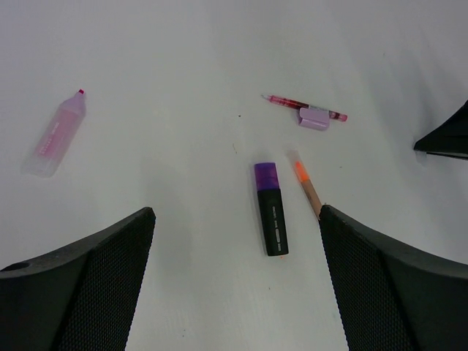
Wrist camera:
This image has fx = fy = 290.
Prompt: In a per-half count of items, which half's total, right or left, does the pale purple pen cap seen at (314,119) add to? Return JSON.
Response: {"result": "right"}

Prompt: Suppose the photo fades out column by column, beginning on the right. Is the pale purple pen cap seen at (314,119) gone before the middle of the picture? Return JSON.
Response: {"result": "yes"}

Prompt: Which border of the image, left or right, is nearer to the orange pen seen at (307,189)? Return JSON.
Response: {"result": "right"}

